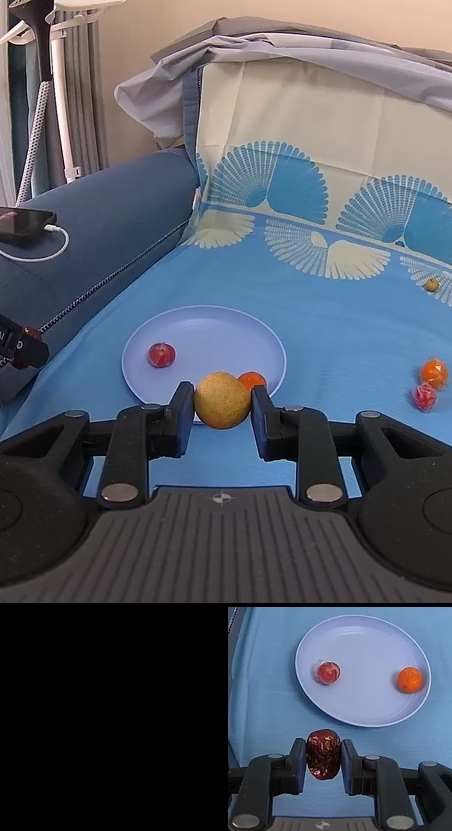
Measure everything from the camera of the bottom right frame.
The wrapped red fruit at x=328, y=672 to the wrinkled red date at x=323, y=754, how far? Roughly is fine.
9 inches
Quick one: is the wrapped red fruit at x=328, y=672 under 2.1 inches wide? Return a boolean.
True
So how far away from us is the wrinkled red date at x=323, y=754 in this picture? Roughly is fine.
5 inches
